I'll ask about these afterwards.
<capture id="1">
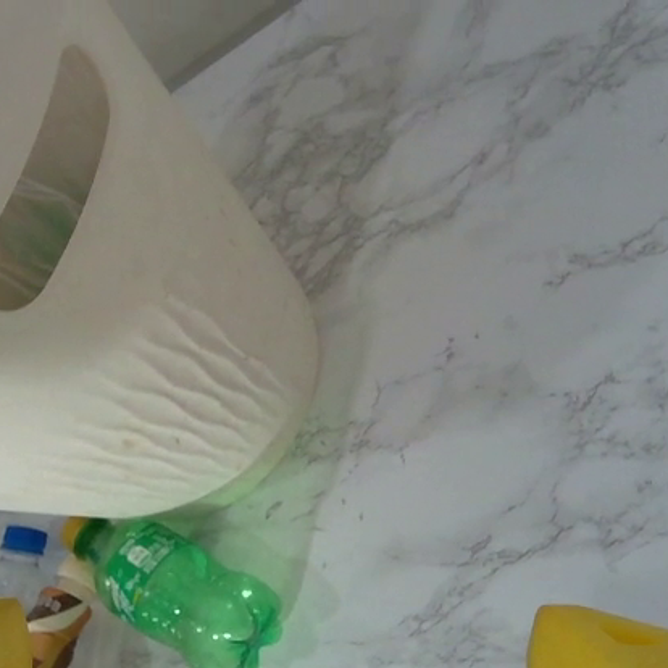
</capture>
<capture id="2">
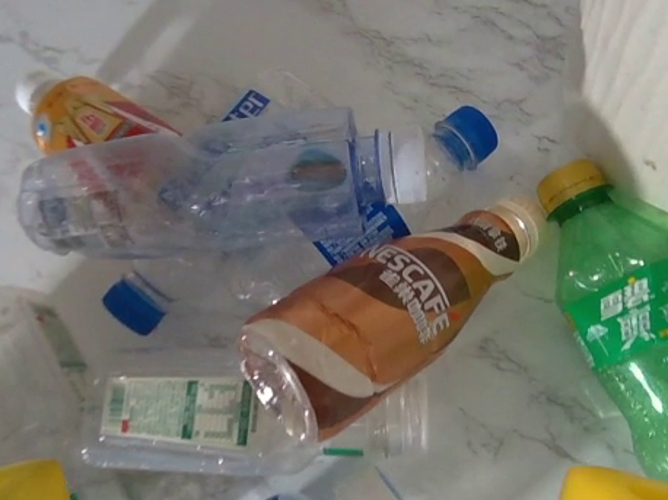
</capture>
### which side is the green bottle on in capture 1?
left

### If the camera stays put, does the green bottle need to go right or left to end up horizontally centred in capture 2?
left

